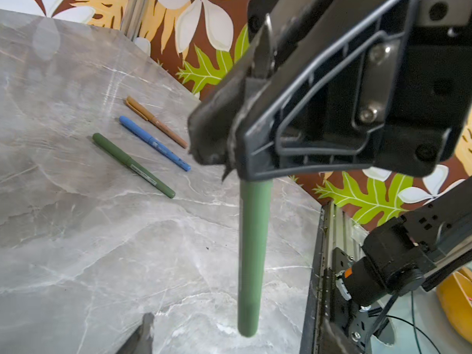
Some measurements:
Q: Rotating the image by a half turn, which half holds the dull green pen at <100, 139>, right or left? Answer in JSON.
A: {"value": "right"}
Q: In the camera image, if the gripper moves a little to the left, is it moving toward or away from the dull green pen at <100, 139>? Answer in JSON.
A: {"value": "toward"}
